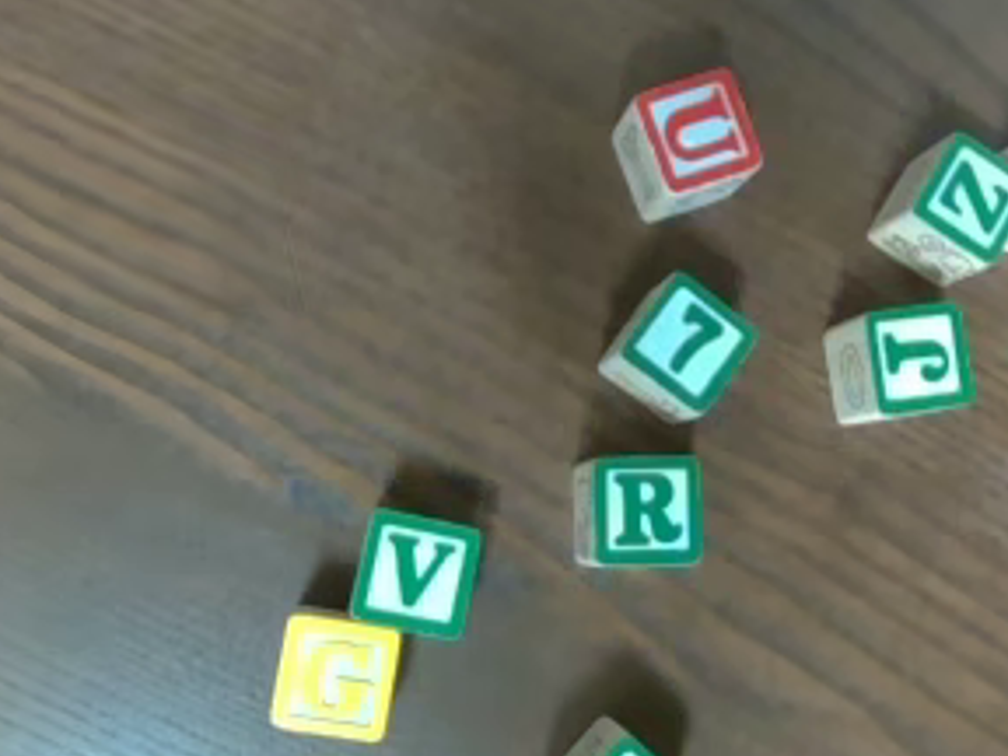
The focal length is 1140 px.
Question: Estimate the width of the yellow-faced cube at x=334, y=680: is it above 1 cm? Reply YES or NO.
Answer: YES.

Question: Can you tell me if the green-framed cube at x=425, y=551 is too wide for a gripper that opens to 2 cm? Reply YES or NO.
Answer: YES.

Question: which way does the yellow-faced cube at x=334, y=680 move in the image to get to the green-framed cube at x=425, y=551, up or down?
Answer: Up.

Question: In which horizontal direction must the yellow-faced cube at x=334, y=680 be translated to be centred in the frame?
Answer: Right.

